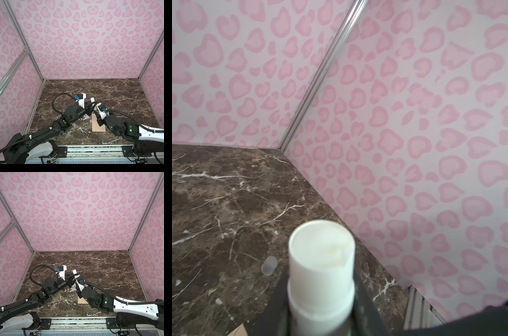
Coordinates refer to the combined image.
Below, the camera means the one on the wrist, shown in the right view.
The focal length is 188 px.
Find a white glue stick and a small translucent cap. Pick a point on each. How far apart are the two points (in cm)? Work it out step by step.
White glue stick: pixel (320, 256), depth ≈ 6.2 cm
Small translucent cap: pixel (269, 266), depth ≈ 39.3 cm
Difference in the image plane ≈ 19.5 cm
Depth difference = 39.3 - 6.2 = 33.1 cm
Distance = √(difference in the image plane² + depth difference²) = √(19.5² + 33.1²) = 38.4 cm
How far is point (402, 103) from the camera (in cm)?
64.5
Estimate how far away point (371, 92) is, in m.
0.696
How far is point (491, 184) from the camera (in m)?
0.533
